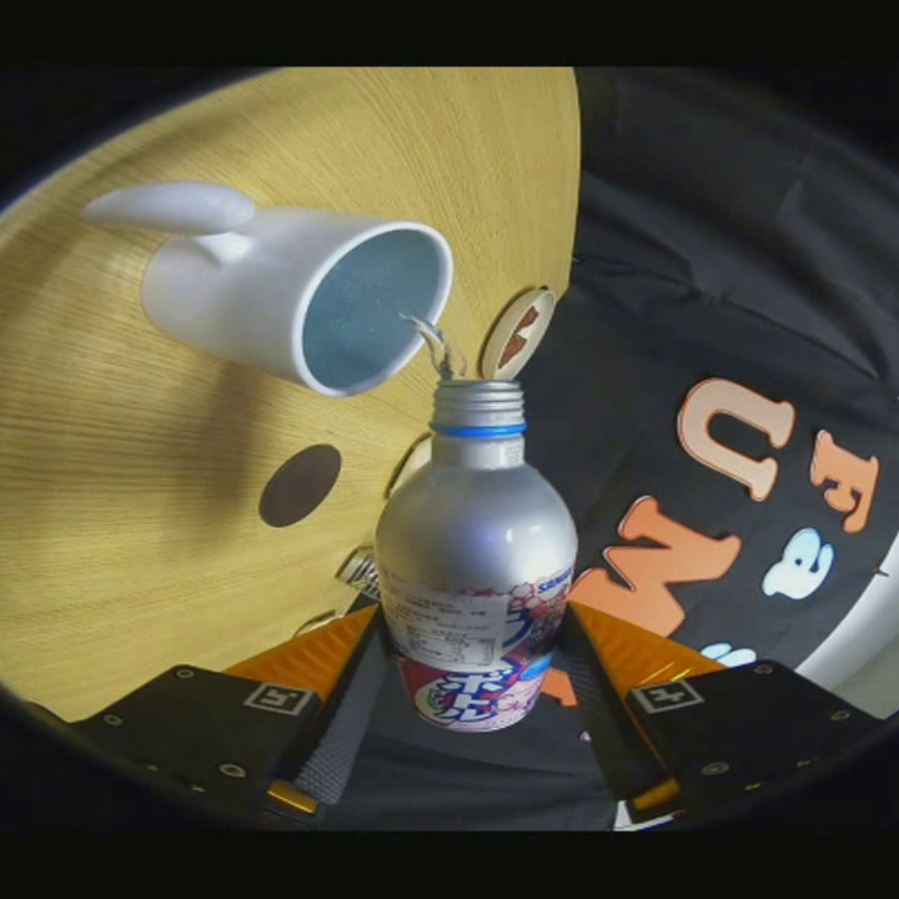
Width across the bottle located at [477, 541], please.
6.1 cm
